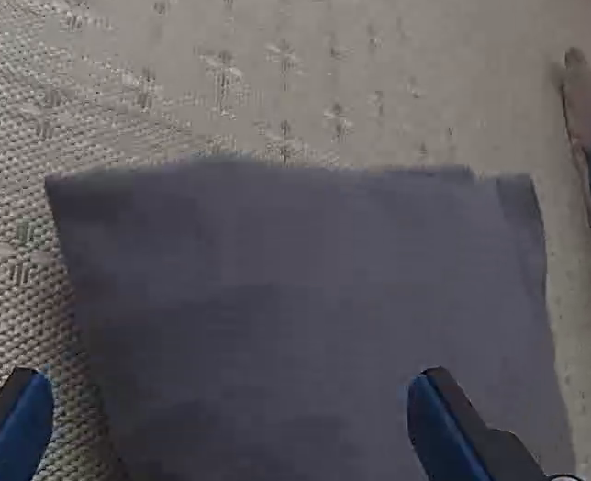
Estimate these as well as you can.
| depth separation the spot at (66, 275) to the spot at (296, 84) (mm) | 91 |
| nearer to lens (the spot at (491, 206) / the spot at (75, 400)) | spot at (75, 400) |
| depth gap the spot at (360, 34) vs the spot at (425, 403) (mm) | 184 |
| spatial distance the spot at (66, 275) to the spot at (75, 400) (mm) | 35 |
